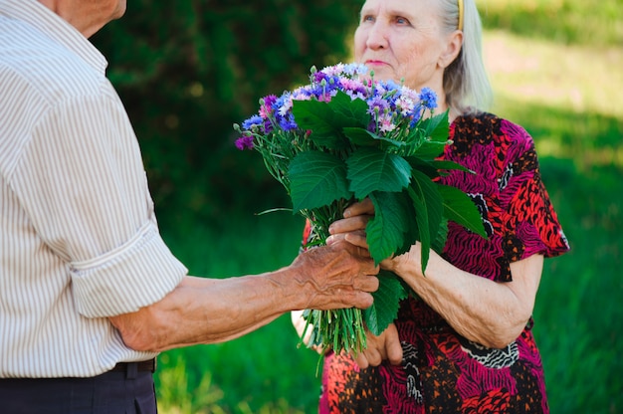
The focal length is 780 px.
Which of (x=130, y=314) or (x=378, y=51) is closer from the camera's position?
(x=130, y=314)

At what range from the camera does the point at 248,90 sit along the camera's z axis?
5.88 meters

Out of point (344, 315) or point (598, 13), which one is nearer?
point (344, 315)

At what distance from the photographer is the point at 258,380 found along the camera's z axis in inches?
176

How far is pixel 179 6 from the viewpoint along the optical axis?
17.9 ft

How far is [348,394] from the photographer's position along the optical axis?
2.73 m

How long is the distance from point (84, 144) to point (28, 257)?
29 cm

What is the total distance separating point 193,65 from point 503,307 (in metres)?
3.78

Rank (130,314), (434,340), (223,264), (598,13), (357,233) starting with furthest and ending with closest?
(598,13) > (223,264) > (434,340) > (357,233) > (130,314)

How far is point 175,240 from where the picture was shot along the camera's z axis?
6.25 metres

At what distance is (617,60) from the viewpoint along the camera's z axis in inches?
392

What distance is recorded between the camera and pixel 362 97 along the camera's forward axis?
2062 millimetres

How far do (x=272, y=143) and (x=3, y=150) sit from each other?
765 mm

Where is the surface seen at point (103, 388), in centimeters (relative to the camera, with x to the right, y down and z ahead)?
(-49, 43, 183)

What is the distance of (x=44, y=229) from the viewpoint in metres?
1.65

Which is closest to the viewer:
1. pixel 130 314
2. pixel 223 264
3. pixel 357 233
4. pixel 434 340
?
pixel 130 314

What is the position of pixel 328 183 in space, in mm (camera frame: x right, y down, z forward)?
(45, -60, 1985)

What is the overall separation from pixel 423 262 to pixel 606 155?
615 centimetres

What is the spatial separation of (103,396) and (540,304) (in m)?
4.01

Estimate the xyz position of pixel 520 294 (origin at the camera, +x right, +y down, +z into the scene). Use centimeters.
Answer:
(68, 28, 251)

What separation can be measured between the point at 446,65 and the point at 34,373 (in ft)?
5.76

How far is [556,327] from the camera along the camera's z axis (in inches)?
196
